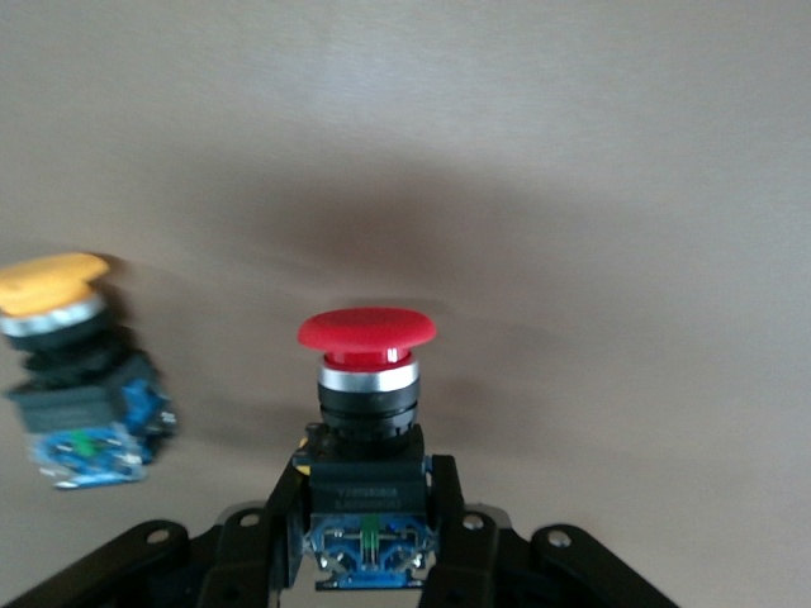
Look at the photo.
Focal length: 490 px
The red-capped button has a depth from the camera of 13.0 centimetres.
